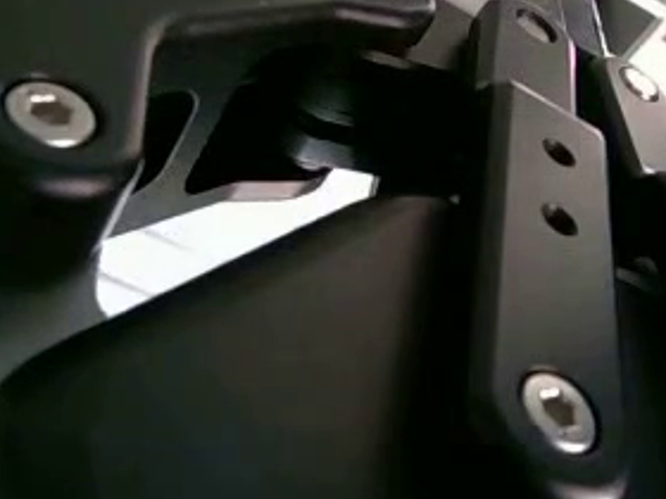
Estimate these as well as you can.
### How much extra distance from the camera does the point at column 174, row 257 have compared with the point at column 360, row 17? Reply in plain English.
Subtracting the depth of the point at column 360, row 17 from that of the point at column 174, row 257 gives 0.325 m.

### How much extra distance from the camera does the point at column 308, row 165 have compared with the point at column 286, row 324? Reply in plain English.
Subtracting the depth of the point at column 286, row 324 from that of the point at column 308, row 165 gives 0.048 m.

### How far off is the point at column 541, row 398 from whoever took this picture? Reply in plain English.
The photo places the point at column 541, row 398 at a depth of 0.073 m.

### Looking at this photo, what's the depth of the point at column 660, row 436? Reply in plain English.
Looking through the camera, the point at column 660, row 436 is about 0.085 m away.

### How far away does the point at column 96, row 139 sit from the point where this was shot? Reply in plain English.
The camera depth at the point at column 96, row 139 is 0.079 m.

### How far is the point at column 174, row 257 from the point at column 360, row 17? Reply in plain English.
Straight-line distance, the point at column 174, row 257 to the point at column 360, row 17: 0.334 m.

